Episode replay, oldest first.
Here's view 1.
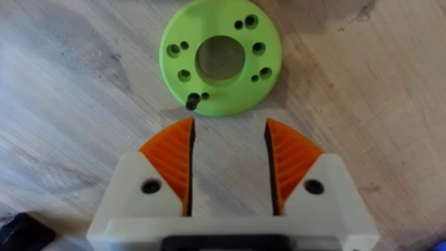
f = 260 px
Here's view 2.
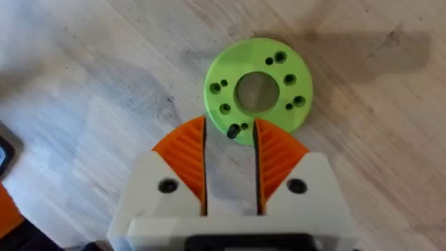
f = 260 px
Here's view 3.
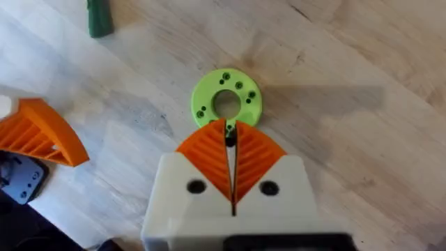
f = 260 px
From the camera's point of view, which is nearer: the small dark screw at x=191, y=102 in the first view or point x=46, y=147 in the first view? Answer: small dark screw at x=191, y=102 in the first view
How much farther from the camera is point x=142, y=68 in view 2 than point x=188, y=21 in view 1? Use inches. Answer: 2.7
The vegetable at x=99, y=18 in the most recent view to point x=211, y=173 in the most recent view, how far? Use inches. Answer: 12.0
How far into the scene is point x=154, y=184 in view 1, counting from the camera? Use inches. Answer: 5.2
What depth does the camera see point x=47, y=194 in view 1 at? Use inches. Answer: 10.2
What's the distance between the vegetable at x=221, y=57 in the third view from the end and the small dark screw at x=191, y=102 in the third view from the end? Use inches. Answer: 1.8
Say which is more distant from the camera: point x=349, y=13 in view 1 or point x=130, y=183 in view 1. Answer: point x=349, y=13 in view 1
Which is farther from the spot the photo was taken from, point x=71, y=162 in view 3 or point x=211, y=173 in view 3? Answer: point x=71, y=162 in view 3
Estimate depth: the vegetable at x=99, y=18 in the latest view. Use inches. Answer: 13.1
